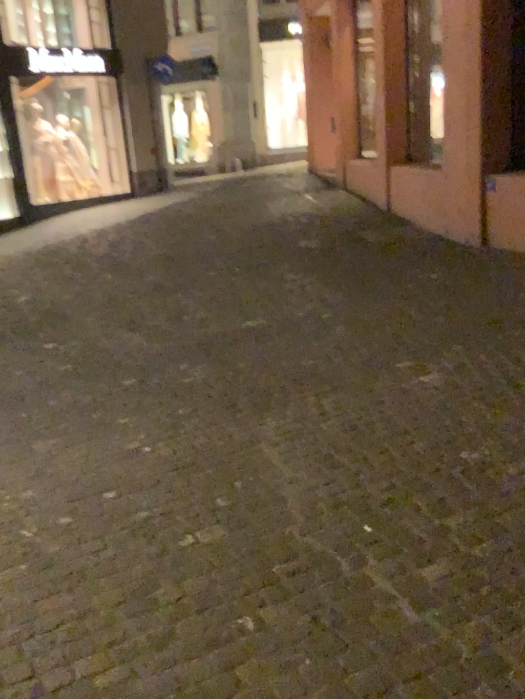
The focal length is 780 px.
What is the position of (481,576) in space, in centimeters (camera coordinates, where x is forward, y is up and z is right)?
(237, -69, 66)

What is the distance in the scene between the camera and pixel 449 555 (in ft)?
8.26

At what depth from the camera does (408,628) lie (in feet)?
7.12

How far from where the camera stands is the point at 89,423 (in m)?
4.40

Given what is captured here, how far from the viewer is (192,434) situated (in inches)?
157

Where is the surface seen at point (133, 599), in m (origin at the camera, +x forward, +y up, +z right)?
(2.53, -0.82, -0.42)

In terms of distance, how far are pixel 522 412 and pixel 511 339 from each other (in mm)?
1191

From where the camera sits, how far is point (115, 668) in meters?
2.18

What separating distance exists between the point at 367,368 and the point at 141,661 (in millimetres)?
2696

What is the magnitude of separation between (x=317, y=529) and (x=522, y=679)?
1028 millimetres

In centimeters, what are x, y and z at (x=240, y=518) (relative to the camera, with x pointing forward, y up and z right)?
(300, -66, -9)

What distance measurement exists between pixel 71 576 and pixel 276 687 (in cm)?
102

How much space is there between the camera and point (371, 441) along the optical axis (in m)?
3.53

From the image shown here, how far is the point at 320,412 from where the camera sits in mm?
4001

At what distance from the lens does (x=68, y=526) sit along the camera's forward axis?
315 centimetres

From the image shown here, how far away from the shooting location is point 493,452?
10.6ft
